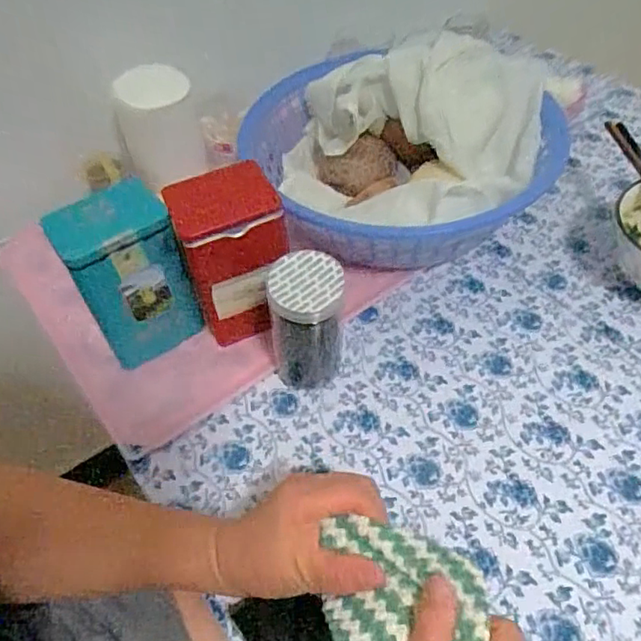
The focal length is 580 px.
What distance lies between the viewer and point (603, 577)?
39.4 cm

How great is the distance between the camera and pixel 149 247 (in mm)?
443

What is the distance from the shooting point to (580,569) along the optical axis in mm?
398

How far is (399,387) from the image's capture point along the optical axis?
0.497 metres

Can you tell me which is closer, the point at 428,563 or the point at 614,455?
the point at 428,563

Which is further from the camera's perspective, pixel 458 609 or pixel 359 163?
pixel 359 163

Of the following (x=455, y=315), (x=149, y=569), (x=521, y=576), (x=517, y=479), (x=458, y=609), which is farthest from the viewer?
(x=455, y=315)

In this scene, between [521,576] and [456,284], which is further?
[456,284]

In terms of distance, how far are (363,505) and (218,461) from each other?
0.551 feet

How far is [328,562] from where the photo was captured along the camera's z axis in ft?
1.050

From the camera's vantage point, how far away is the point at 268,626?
37.3 cm

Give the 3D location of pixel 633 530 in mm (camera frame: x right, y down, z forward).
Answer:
(223, 149, 412)

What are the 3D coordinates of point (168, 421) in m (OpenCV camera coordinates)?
(-0.130, 0.086, 0.498)

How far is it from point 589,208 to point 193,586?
21.49 inches

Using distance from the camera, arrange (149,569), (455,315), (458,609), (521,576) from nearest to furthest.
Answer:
(458,609), (149,569), (521,576), (455,315)

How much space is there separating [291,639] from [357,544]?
0.305ft

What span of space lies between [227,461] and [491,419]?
0.216 metres

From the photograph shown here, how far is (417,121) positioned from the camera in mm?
619

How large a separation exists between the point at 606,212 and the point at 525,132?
0.138 m

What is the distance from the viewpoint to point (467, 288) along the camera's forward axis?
1.841 feet

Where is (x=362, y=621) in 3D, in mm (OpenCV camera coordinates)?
(22, 157, 305)

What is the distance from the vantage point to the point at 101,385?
523mm

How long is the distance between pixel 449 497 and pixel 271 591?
162 millimetres
